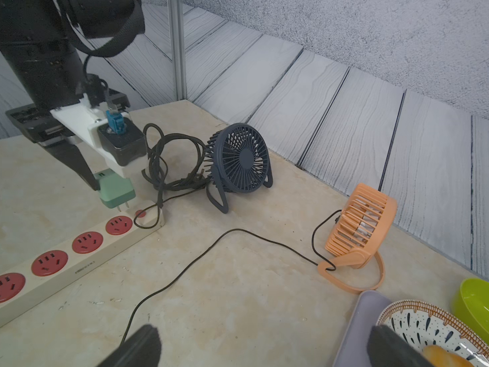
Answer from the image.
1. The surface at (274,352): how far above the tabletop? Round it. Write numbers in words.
zero centimetres
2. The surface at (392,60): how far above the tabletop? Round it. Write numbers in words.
twenty-seven centimetres
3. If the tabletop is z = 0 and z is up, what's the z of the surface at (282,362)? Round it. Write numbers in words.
zero centimetres
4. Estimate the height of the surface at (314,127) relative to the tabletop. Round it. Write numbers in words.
ten centimetres
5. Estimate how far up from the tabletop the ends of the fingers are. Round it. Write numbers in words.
twenty-three centimetres
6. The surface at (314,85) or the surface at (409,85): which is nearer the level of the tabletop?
the surface at (314,85)
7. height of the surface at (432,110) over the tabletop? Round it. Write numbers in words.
twenty-two centimetres
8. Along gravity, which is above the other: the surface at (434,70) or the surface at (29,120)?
the surface at (434,70)
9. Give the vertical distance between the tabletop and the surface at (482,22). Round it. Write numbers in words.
thirty-five centimetres
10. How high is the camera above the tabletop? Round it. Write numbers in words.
thirty-three centimetres
